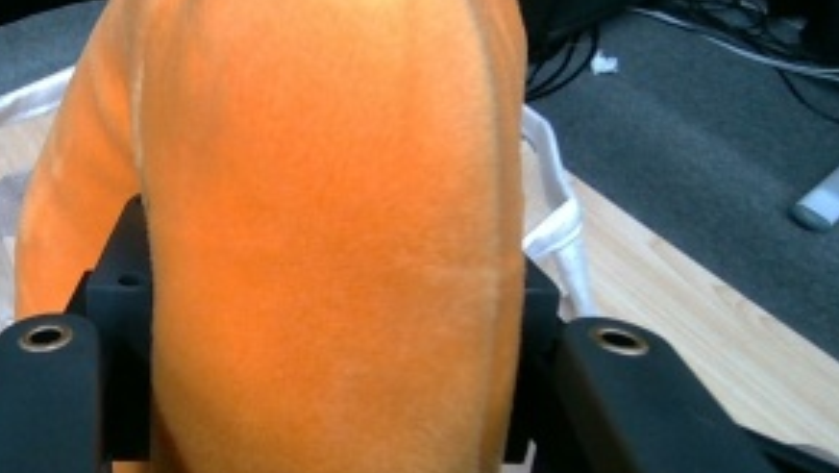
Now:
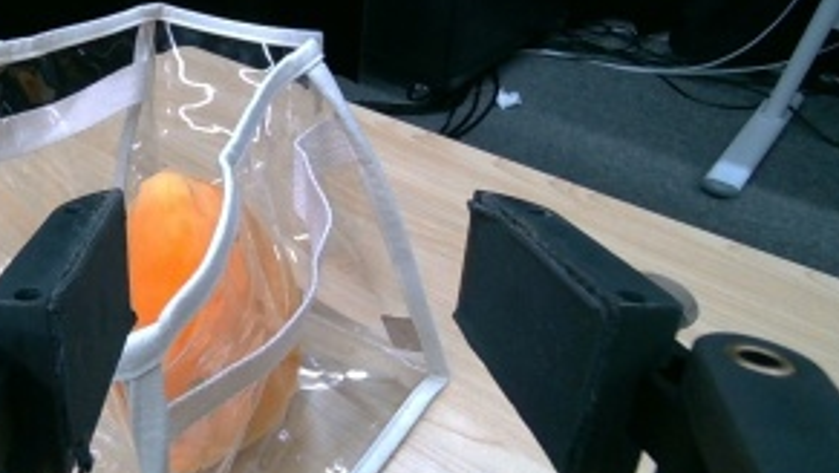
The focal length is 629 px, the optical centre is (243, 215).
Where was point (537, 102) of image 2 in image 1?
[635, 74]
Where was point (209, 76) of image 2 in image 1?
hidden
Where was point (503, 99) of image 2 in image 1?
[598, 63]
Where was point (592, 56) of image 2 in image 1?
[709, 30]
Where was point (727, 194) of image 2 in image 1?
[816, 227]
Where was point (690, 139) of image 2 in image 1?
[792, 153]
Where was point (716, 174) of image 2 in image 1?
[810, 202]
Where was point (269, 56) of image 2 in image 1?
hidden
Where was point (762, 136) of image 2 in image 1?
out of view
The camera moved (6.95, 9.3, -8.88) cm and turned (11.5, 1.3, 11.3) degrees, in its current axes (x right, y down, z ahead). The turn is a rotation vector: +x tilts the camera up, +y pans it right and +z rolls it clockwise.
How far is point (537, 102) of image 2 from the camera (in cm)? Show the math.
In image 1: (635, 74)
Lens distortion: small
Corrected for the turn = (635, 74) rotated by (-11.5, -1.3, -11.3) degrees = (581, 134)
Disparity in x = 581 - 537 = 44 px
Pixels from centre = 581 - 243 = 338 px
Depth = (focal length * move right - pixels from centre * move ahead) / disparity = (629 * 6.95 - 338 * (-8.88)) / 44 = (4371.55 - (-3001.44)) / 44 = 7372.99 / 44 = 167.6 cm
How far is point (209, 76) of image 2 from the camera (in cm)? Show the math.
In image 1: hidden, so can't triangulate
Depth by eye ~ 41.6 cm
